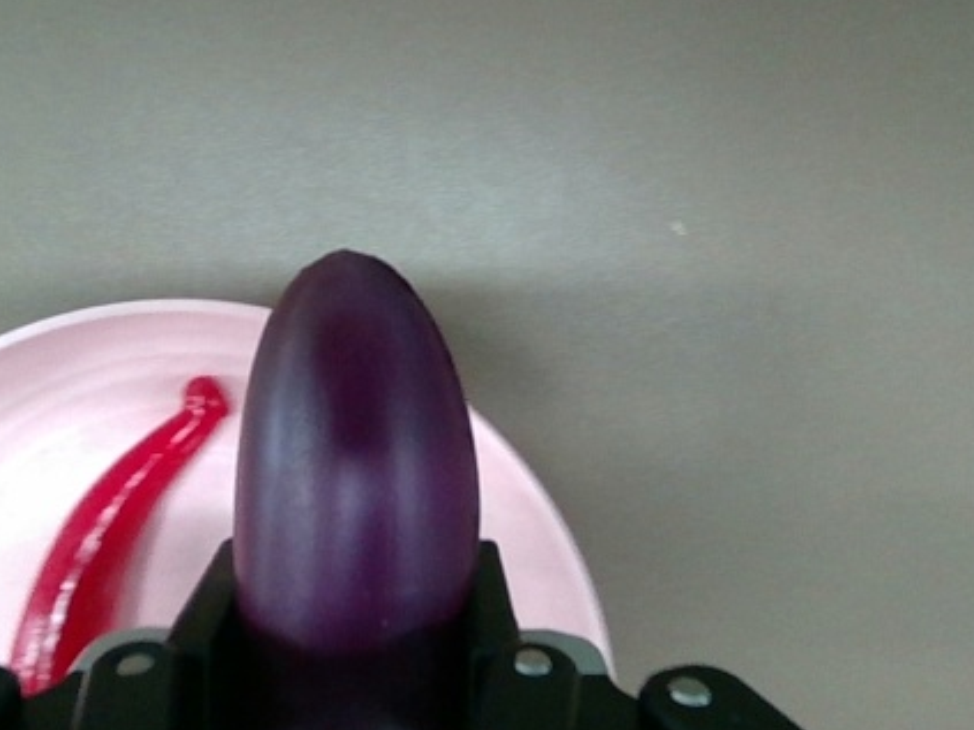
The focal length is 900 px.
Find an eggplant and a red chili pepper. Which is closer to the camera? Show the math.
Eggplant: pixel (355, 461), depth ≈ 11.9 cm
Red chili pepper: pixel (79, 581), depth ≈ 20.5 cm
Compare the depths: 11.9 < 20.5
Closer: eggplant
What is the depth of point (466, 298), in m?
0.23
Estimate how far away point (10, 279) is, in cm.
22.3
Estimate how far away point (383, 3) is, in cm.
23.1
